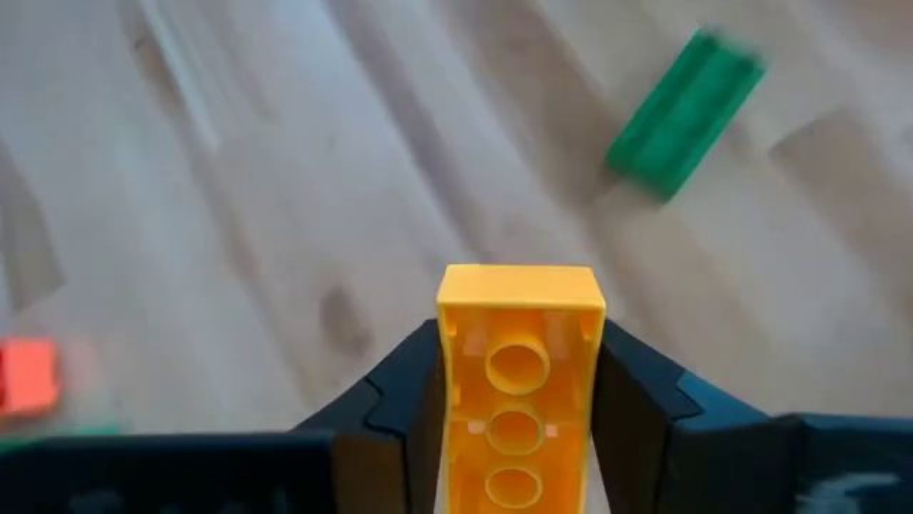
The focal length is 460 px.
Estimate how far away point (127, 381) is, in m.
0.216
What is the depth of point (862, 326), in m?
0.179
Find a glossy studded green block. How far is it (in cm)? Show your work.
Pixel: (676, 126)
Endpoints: (636, 179), (734, 47)
Apparent size = √((734 − 636)² + (179 − 47)²) = 164 px
Actual size ≈ 6.4 cm
Distance = focal length × actual size ÷ apparent size = 460 × 6.4 ÷ 164 = 18.0 cm
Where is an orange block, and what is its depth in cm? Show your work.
Pixel: (30, 383)
Endpoints: (29, 339), (29, 414)
Apparent size = 414 − 339 = 75 px
Actual size ≈ 3.4 cm
Distance = focal length × actual size ÷ apparent size = 460 × 3.4 ÷ 75 = 20.9 cm
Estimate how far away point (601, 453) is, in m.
0.082
